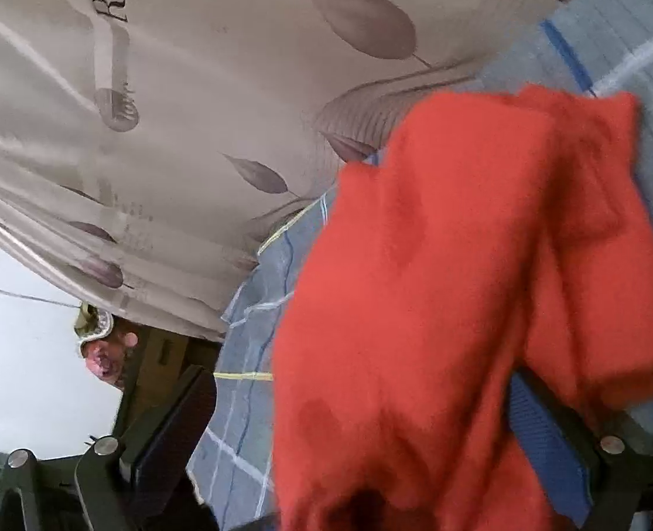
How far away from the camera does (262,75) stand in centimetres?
28.4

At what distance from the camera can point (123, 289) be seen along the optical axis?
87.9cm

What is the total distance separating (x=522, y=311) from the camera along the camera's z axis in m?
0.11

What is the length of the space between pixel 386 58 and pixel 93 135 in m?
0.42

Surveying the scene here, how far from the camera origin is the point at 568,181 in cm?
11.1

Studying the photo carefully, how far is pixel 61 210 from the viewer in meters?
0.60

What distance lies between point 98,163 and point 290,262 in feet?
1.14

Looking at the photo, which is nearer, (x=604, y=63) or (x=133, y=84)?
(x=604, y=63)

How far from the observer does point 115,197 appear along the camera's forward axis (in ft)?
1.74

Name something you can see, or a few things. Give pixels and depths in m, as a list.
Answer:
- beige curtain (218,62): 0.274 m

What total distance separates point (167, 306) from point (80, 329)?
2.031 feet

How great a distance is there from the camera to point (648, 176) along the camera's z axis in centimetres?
10.0

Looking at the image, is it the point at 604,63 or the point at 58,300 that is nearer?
the point at 604,63

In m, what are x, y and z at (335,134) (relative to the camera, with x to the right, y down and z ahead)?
(0.008, -0.132, 0.346)

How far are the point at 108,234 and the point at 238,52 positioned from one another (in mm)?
567

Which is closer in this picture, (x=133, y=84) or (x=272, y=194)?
(x=133, y=84)

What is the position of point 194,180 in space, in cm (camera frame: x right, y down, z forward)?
(-19.0, -12.0, 48.1)

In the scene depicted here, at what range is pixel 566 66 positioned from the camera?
15.7cm
